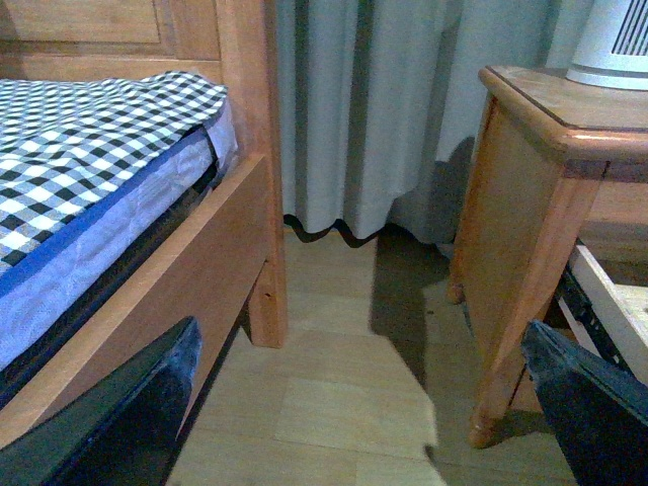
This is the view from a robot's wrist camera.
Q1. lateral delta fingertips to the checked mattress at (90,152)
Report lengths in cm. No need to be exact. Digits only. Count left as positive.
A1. 18

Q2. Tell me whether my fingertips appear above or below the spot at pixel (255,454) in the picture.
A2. Above

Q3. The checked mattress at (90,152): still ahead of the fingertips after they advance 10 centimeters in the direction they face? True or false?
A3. True

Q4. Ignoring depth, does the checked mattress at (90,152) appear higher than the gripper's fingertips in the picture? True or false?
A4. True

